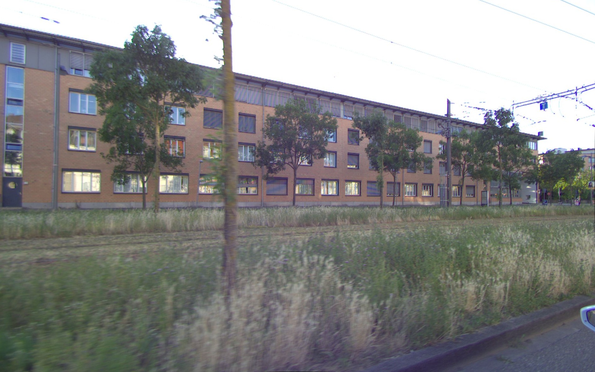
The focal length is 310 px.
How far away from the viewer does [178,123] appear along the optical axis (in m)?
30.5

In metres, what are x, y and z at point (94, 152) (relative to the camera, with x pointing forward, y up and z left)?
(27.01, 3.04, 18.22)

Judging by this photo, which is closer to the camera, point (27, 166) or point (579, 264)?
point (579, 264)

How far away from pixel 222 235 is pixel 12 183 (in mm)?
26111

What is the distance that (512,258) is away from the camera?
181 inches

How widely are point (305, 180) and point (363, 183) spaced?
9.18 m

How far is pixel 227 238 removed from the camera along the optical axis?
8333 mm

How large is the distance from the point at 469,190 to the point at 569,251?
55344 millimetres

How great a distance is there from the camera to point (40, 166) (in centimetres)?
2520

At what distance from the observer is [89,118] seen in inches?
1058

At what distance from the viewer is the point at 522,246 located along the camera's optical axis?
5.31m

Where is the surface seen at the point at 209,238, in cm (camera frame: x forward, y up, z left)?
(803, -128, 237)

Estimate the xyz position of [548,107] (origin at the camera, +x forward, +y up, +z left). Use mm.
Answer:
(14816, 3785, -12063)

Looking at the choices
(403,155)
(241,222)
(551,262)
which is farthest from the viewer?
(403,155)

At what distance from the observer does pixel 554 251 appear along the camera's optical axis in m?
5.32

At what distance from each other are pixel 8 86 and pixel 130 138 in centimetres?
1453

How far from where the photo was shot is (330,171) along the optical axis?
39.5m

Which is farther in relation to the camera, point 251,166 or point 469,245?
point 251,166

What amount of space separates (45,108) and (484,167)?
4656 cm

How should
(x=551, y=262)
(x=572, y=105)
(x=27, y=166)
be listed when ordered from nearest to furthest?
(x=551, y=262)
(x=572, y=105)
(x=27, y=166)

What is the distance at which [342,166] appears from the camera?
40520 millimetres

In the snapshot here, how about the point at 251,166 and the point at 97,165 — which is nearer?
the point at 97,165

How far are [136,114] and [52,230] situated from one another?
44.8 feet
